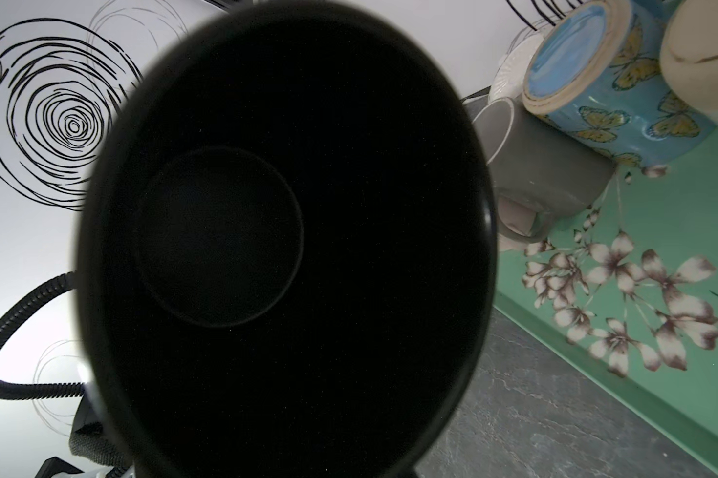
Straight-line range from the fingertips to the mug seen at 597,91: 28.2cm.
